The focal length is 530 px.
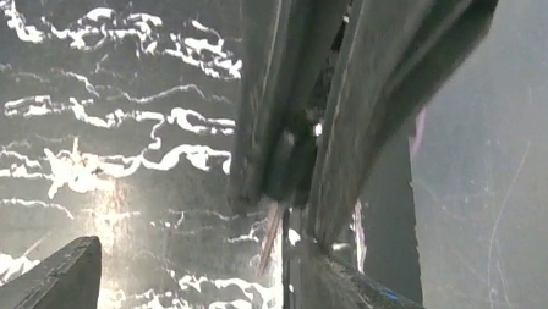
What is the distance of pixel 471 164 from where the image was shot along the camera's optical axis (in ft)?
1.77

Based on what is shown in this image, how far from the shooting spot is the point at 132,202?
1.539 feet

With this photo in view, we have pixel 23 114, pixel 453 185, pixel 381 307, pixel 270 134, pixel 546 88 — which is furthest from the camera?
pixel 546 88

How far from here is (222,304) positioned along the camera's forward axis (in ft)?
1.46

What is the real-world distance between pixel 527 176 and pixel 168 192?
0.35 metres

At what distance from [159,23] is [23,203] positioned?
0.23m

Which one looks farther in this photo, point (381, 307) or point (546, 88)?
point (546, 88)

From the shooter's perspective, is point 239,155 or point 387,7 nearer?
point 387,7

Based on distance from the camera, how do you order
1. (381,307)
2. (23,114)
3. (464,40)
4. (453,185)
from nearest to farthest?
(381,307) → (464,40) → (23,114) → (453,185)

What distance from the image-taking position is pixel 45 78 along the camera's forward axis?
1.665 feet

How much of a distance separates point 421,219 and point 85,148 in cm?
32.1

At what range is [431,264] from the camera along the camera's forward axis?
1.607ft

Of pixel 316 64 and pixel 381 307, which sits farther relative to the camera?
pixel 316 64

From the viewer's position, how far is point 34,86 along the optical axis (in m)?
0.50

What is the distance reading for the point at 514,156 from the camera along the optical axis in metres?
0.55

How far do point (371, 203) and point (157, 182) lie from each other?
200mm

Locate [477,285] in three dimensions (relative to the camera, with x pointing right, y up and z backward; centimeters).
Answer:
(18.0, -11.7, -48.9)

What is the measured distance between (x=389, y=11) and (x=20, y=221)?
0.43m

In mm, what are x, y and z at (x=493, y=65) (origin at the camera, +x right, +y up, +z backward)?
(229, 93, -596)

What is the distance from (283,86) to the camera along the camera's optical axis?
118mm

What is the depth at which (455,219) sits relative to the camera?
1.683ft

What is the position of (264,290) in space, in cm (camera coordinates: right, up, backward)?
(-0.9, -11.8, -45.6)

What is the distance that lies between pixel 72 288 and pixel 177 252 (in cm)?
35.0
